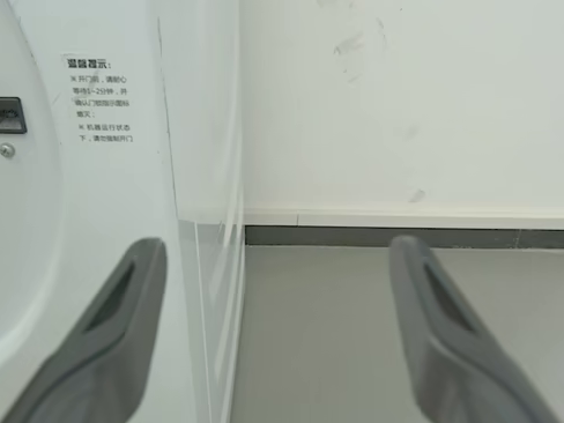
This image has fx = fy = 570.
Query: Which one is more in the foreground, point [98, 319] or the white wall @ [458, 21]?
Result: point [98, 319]
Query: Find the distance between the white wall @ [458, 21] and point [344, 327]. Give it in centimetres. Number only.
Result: 48.7
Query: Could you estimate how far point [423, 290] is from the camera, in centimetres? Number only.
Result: 9.6
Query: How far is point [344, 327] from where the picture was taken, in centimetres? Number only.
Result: 87.5
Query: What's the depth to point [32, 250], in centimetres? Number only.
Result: 37.3
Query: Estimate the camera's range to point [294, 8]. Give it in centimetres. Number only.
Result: 84.5
